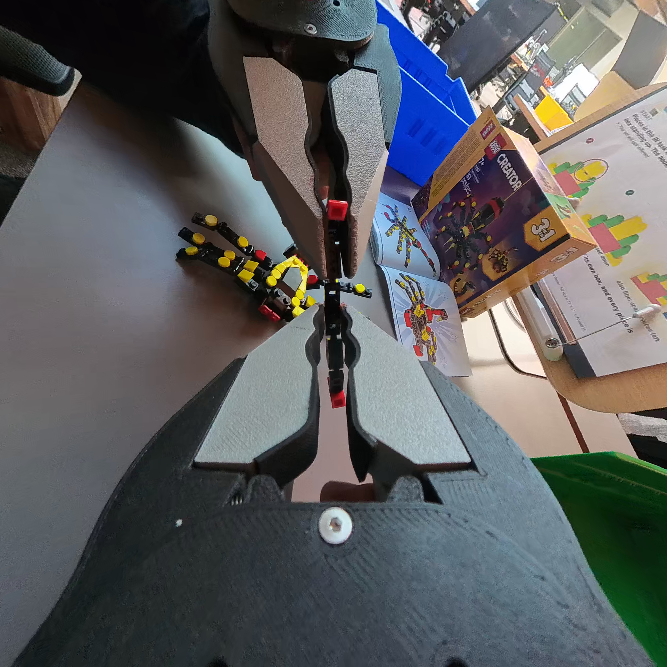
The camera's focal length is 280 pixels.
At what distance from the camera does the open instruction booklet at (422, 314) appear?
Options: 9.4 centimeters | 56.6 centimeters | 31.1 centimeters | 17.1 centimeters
31.1 centimeters
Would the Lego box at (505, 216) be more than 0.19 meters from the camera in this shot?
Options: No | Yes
Yes
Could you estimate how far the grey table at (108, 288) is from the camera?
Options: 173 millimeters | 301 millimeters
173 millimeters
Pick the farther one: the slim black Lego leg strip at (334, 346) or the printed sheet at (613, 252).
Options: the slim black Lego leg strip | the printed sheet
the printed sheet
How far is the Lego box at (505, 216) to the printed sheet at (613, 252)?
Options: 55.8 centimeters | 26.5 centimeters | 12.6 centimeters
12.6 centimeters
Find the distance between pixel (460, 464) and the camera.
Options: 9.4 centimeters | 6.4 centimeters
6.4 centimeters
